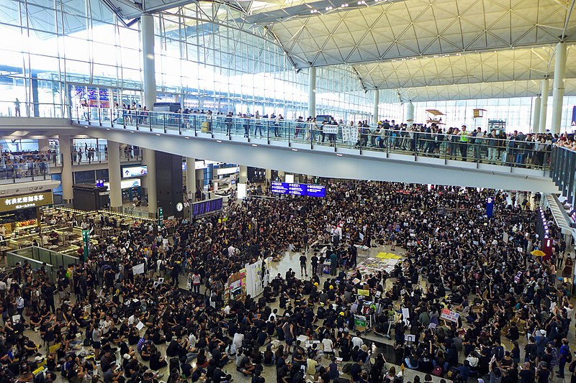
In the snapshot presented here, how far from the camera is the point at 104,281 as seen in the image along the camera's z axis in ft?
51.2

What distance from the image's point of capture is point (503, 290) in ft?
46.9

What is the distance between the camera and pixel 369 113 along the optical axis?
57.1 meters

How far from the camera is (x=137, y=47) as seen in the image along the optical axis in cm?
2822

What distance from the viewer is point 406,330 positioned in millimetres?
12609

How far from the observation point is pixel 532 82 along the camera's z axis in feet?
170

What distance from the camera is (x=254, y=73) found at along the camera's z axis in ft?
118

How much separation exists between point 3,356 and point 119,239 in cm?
1020

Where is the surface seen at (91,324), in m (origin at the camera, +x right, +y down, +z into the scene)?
(-5.37, 3.63, 11.45)

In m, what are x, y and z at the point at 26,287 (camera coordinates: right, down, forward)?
(-8.64, 3.16, 13.85)

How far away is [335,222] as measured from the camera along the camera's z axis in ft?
81.8

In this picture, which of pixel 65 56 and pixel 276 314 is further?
pixel 65 56

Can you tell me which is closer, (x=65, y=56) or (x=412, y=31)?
(x=65, y=56)

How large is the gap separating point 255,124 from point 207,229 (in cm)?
656

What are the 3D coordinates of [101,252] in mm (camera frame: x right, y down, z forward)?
(-7874, 2589, 17750)

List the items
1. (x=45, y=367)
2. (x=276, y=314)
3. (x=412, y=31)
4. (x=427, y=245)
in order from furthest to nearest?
(x=412, y=31)
(x=427, y=245)
(x=276, y=314)
(x=45, y=367)

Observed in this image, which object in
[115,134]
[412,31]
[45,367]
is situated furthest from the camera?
[412,31]

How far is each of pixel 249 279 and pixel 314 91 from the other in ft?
91.9

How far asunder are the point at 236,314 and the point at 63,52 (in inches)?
799

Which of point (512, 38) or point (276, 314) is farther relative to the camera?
point (512, 38)

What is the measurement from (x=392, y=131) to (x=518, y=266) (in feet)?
24.5

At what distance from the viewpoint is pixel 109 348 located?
10555mm

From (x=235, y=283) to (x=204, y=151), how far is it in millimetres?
8528
